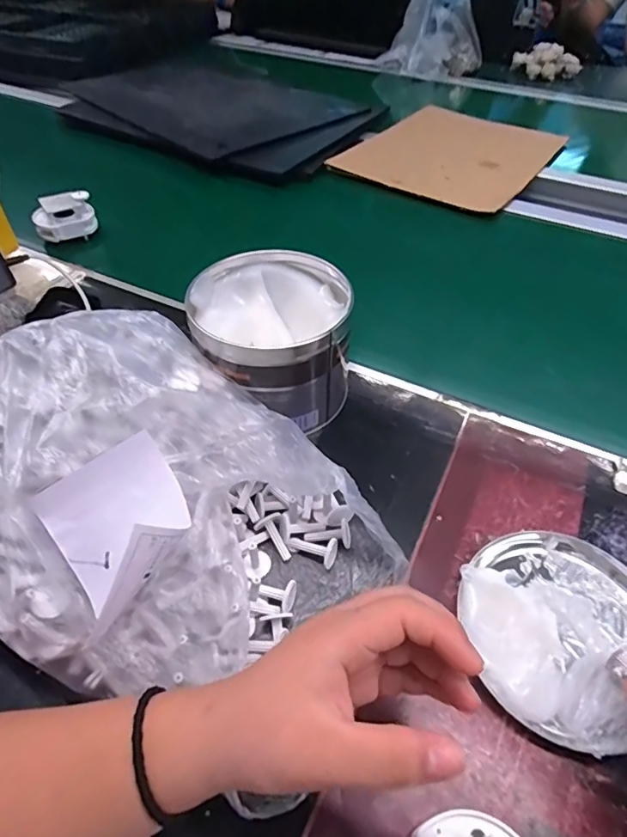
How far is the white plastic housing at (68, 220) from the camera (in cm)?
61.8
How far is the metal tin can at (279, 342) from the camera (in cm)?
42.2
